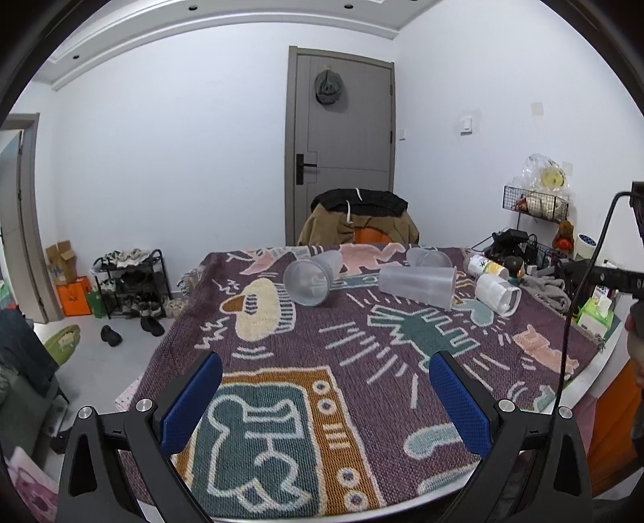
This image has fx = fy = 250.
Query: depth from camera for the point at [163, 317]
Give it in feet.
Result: 5
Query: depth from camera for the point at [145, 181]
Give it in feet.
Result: 5
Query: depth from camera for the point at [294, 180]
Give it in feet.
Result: 6
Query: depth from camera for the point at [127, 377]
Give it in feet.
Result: 3
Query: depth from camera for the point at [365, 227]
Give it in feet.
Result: 4
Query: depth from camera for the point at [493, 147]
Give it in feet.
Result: 3
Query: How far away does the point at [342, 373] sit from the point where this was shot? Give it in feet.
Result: 1
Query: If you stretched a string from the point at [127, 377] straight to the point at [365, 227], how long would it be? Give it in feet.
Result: 5
